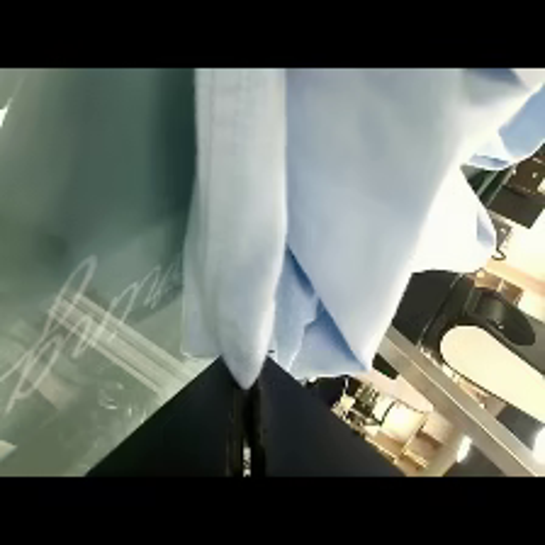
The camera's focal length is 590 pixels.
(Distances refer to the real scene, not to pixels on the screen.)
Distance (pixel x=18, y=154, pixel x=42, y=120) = 0.8 centimeters
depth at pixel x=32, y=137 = 10.5 centimeters
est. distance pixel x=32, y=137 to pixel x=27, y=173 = 0.7 centimeters
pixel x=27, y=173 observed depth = 10.9 centimeters
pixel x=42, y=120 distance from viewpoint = 10.4 centimeters
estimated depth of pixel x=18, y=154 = 10.5 centimeters
